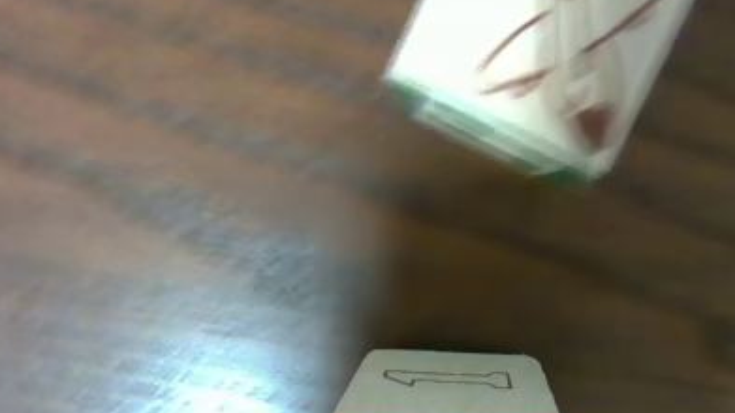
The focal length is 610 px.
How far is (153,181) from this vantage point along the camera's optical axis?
110mm

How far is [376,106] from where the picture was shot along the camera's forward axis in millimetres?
106

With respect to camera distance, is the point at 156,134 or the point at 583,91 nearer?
the point at 583,91

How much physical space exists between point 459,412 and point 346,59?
0.201ft

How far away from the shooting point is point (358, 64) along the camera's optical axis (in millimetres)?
106

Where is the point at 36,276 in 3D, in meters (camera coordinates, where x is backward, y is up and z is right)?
(-0.112, -0.013, -0.057)

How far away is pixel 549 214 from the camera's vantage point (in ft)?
0.338

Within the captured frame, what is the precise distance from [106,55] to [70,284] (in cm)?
4.0

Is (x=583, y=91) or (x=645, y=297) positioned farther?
(x=645, y=297)

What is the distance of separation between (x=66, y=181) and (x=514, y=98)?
79 millimetres

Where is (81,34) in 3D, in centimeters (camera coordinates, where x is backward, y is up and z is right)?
(-11.1, 2.9, -4.7)

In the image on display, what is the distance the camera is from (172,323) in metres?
0.110

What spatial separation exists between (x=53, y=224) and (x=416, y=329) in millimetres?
65

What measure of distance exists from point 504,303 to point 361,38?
5.1 cm

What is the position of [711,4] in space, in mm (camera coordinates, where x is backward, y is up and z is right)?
(-100, 34, 58)

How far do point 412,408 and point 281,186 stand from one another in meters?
0.047

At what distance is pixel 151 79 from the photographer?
0.360 ft

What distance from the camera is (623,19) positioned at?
2.86 inches

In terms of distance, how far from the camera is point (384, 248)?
10.6 cm

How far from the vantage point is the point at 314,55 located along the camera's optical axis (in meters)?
0.107

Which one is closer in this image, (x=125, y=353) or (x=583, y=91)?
(x=583, y=91)
